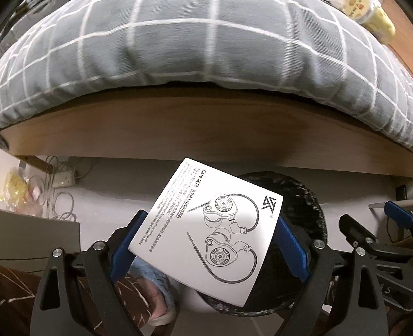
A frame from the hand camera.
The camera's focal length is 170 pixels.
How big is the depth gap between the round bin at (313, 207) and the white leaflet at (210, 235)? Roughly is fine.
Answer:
about 8 inches
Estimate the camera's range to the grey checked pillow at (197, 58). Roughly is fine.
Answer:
about 3 inches
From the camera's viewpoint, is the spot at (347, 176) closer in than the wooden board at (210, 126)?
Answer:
no
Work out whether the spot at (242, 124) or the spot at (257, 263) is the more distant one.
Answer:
the spot at (242, 124)
